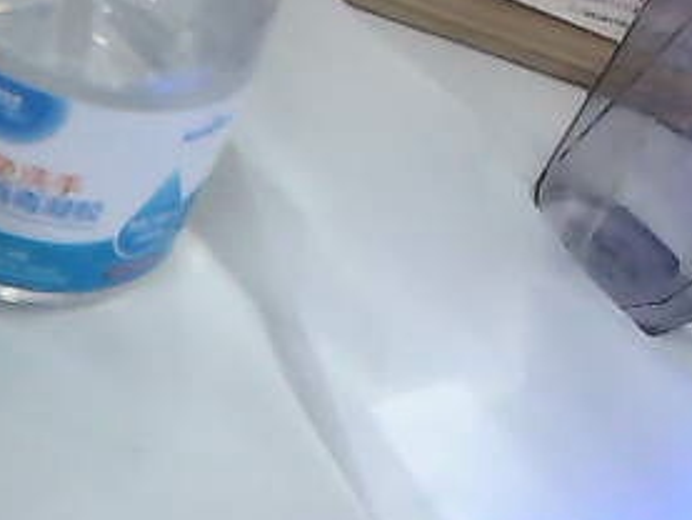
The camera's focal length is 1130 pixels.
For this photo, is the surface at (565, 146) or the surface at (358, 386) closer to the camera? -> surface at (358, 386)
How far away does the surface at (508, 313) sit from the point where this was shot, in millimetres? Digits only. -> 331
Which has more distance from the camera: the surface at (555, 226) or the surface at (653, 501)? -> surface at (555, 226)
The surface at (688, 218) and the surface at (208, 101): which is further from the camera? -> surface at (688, 218)
Length of the straight line joining the surface at (358, 386) and the surface at (565, 146), in millimetres? Digits only. -> 114
So how far is the surface at (653, 501) from the surface at (508, 313), in millimetres? Digits only. -> 64
how far away is the surface at (555, 226) from the surface at (208, 101)
(in millimetres) Digits only. -> 158
